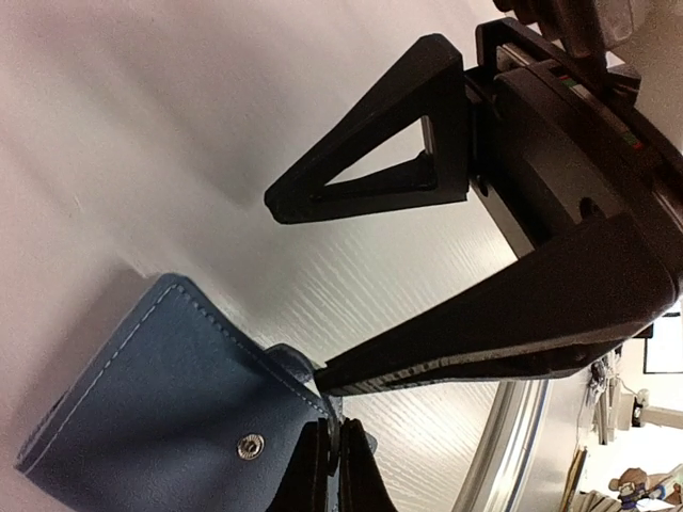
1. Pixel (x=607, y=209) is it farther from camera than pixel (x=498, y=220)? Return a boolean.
false
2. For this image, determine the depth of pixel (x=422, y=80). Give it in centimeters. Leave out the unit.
9.6
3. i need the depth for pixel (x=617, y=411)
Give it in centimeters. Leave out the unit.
71.3
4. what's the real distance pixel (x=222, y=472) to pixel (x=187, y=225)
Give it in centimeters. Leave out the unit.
7.9
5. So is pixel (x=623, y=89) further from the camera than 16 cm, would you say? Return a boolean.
false
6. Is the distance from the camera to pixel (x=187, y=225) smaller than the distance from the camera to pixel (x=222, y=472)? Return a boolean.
false
